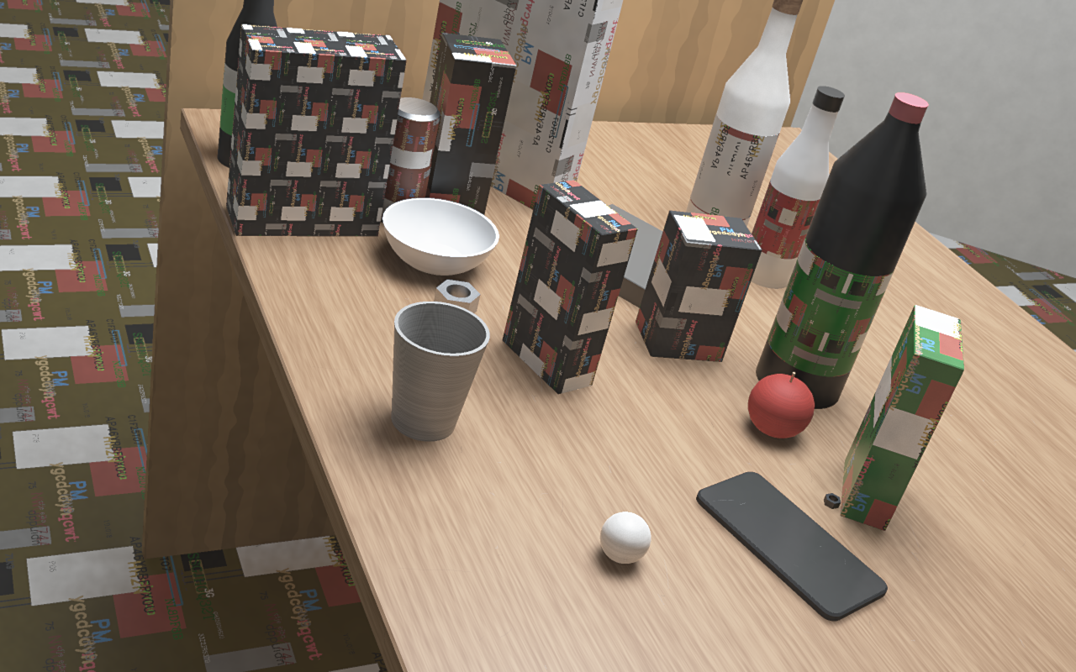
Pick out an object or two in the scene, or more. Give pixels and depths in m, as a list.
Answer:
- box (697,286): 1.172 m

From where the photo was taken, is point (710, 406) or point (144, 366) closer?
point (710, 406)

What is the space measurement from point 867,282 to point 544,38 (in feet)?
1.53

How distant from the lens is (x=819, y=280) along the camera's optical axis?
1.13 metres

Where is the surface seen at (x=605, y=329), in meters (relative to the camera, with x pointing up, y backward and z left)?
(0.006, -1.110, -0.062)

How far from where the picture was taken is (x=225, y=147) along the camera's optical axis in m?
1.34

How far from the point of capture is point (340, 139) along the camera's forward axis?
121.5 cm

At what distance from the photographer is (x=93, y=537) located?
1.91 m

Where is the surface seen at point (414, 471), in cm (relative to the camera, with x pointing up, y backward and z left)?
(-11.1, -98.7, 10.1)

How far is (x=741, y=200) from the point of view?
141.4cm

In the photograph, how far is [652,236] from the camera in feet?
4.54

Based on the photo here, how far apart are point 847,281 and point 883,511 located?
0.703ft

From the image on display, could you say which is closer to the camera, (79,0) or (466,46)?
(466,46)

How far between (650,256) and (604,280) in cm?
28.1

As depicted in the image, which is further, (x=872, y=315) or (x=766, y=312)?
(x=766, y=312)

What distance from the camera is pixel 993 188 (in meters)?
3.52

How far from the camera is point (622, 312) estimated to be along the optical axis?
1.27 metres

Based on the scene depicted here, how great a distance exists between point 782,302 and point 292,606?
1031mm
